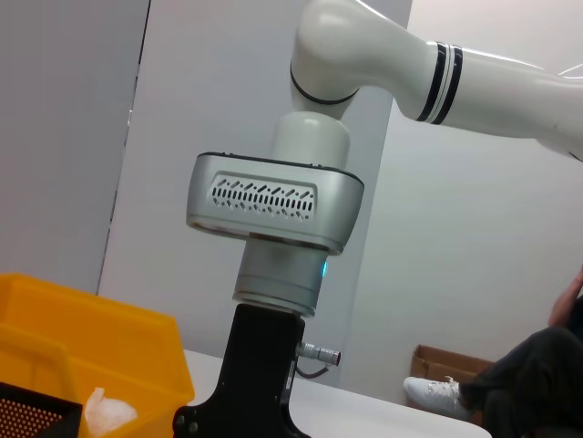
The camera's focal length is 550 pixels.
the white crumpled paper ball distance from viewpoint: 46.4 cm
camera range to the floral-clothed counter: not visible
